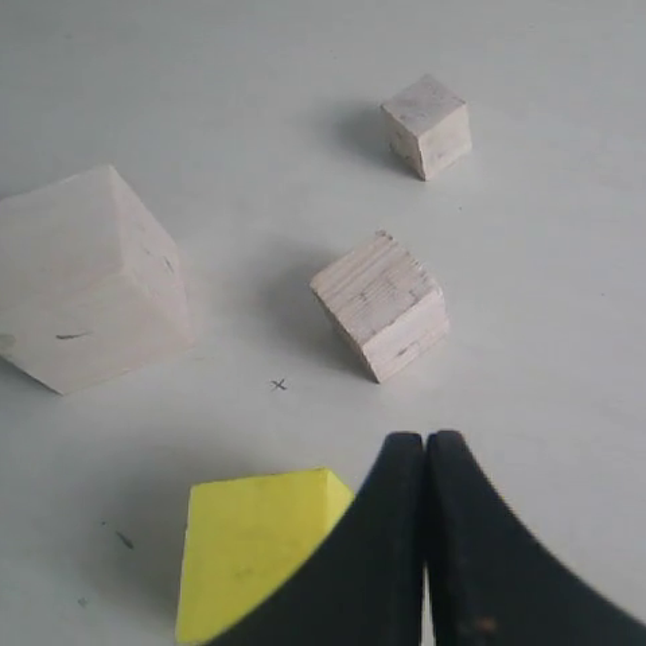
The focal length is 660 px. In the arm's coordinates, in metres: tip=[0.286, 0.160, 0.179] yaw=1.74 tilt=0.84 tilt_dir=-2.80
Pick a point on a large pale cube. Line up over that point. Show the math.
Large pale cube: pixel (80, 277)
Spot straight below the gripper: (493, 574)
Error right in the image ~ -0.191 m
Error up in the image ~ 0.130 m
Image right, in the arm's axes = (cos(yaw), sin(yaw)) = (cos(1.74), sin(1.74)) = (-0.168, 0.986)
Image up, in the arm's axes = (-sin(yaw), cos(yaw)) = (-0.986, -0.168)
Move = error right * image right + error up * image up = -0.191 * (-0.168, 0.986) + 0.130 * (-0.986, -0.168) = (-0.096, -0.210) m
Goal = tip + move = (0.286, 0.160) + (-0.096, -0.210) = (0.190, -0.050) m
Distance to move = sqrt((-0.096)**2 + (-0.210)**2) = 0.231 m
Lined up to begin with (within 0.02 m)? 0.231 >= 0.02, so no
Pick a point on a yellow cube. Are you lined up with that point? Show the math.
Yellow cube: pixel (252, 549)
Spot straight below the gripper: (493, 574)
Error right in the image ~ -0.091 m
Error up in the image ~ 0.005 m
Image right, in the arm's axes = (cos(yaw), sin(yaw)) = (cos(1.74), sin(1.74)) = (-0.168, 0.986)
Image up, in the arm's axes = (-sin(yaw), cos(yaw)) = (-0.986, -0.168)
Move = error right * image right + error up * image up = -0.091 * (-0.168, 0.986) + 0.005 * (-0.986, -0.168) = (0.010, -0.091) m
Goal = tip + move = (0.286, 0.160) + (0.010, -0.091) = (0.296, 0.069) m
Distance to move = sqrt(0.010**2 + (-0.091)**2) = 0.092 m
Lined up (within 0.02 m)? 0.092 >= 0.02, so no
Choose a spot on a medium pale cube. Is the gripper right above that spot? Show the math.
Medium pale cube: pixel (381, 304)
Spot straight below the gripper: (493, 574)
Error right in the image ~ -0.047 m
Error up in the image ~ 0.119 m
Image right, in the arm's axes = (cos(yaw), sin(yaw)) = (cos(1.74), sin(1.74)) = (-0.168, 0.986)
Image up, in the arm's axes = (-sin(yaw), cos(yaw)) = (-0.986, -0.168)
Move = error right * image right + error up * image up = -0.047 * (-0.168, 0.986) + 0.119 * (-0.986, -0.168) = (-0.109, -0.066) m
Goal = tip + move = (0.286, 0.160) + (-0.109, -0.066) = (0.177, 0.094) m
Distance to move = sqrt((-0.109)**2 + (-0.066)**2) = 0.127 m
Lined up (within 0.02 m)? 0.127 >= 0.02, so no
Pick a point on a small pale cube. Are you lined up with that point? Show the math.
Small pale cube: pixel (427, 124)
Spot straight below the gripper: (493, 574)
Error right in the image ~ -0.026 m
Error up in the image ~ 0.245 m
Image right, in the arm's axes = (cos(yaw), sin(yaw)) = (cos(1.74), sin(1.74)) = (-0.168, 0.986)
Image up, in the arm's axes = (-sin(yaw), cos(yaw)) = (-0.986, -0.168)
Move = error right * image right + error up * image up = -0.026 * (-0.168, 0.986) + 0.245 * (-0.986, -0.168) = (-0.237, -0.067) m
Goal = tip + move = (0.286, 0.160) + (-0.237, -0.067) = (0.049, 0.093) m
Distance to move = sqrt((-0.237)**2 + (-0.067)**2) = 0.246 m
Lined up (within 0.02 m)? 0.246 >= 0.02, so no
